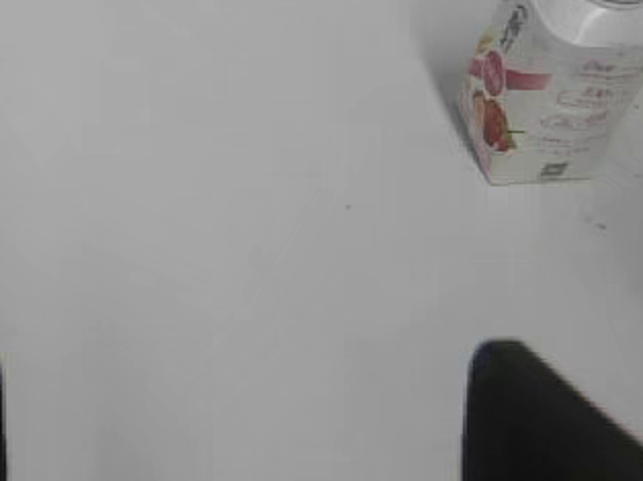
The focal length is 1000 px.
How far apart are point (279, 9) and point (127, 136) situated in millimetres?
116

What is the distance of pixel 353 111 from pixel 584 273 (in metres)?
0.124

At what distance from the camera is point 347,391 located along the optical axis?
0.387 metres

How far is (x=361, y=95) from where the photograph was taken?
0.479 metres

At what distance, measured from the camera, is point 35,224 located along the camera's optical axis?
0.410 meters

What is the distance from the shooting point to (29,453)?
0.355 m

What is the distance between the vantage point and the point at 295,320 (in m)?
0.402

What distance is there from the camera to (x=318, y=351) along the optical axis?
395 millimetres

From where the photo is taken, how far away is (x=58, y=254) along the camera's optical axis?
40.3cm

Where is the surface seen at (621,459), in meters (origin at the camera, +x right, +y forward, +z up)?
(0.026, 0.096, -0.019)

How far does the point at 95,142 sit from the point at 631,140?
24.7 centimetres

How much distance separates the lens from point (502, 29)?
1.331ft

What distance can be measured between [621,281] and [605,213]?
0.111 feet

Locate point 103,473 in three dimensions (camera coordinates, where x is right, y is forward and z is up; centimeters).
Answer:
(-7.6, 35.5, -8.1)

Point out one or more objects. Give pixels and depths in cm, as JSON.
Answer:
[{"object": "bottle", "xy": [562, 70], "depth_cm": 38.1}]
